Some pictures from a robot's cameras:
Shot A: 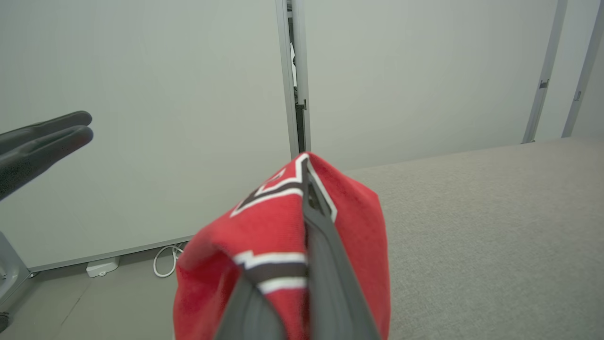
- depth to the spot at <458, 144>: 963 mm
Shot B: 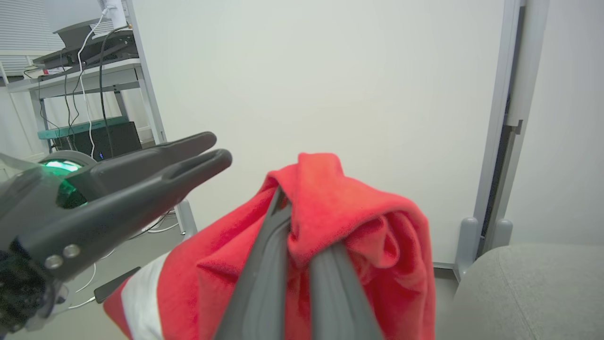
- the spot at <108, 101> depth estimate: 1754 mm
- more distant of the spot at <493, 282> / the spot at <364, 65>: The spot at <364, 65>
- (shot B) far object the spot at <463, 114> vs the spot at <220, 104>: The spot at <220, 104>
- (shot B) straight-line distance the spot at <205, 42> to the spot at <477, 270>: 832 mm
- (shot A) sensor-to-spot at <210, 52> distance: 633 mm
